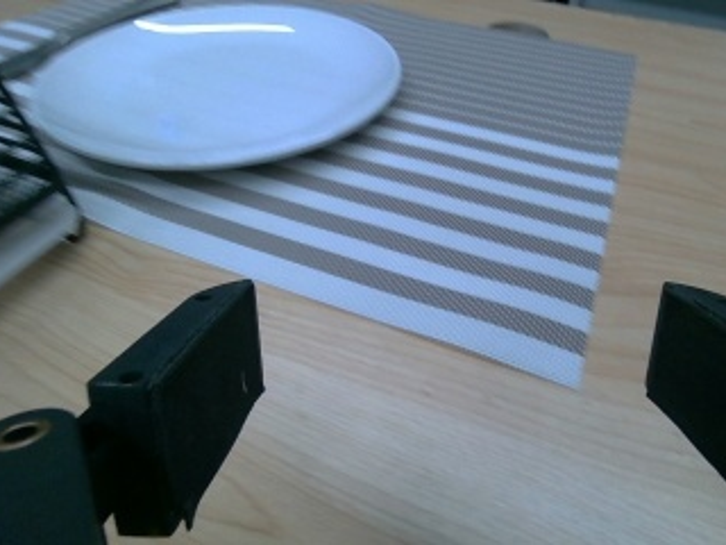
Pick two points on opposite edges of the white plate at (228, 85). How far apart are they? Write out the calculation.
Physical size ≈ 19.6 cm
Edges: (31, 98), (400, 75)
Size in pixels = √((400 − 31)² + (98 − 75)²) = 370 px
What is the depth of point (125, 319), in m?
0.183
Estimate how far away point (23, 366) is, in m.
0.168
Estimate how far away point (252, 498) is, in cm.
14.2
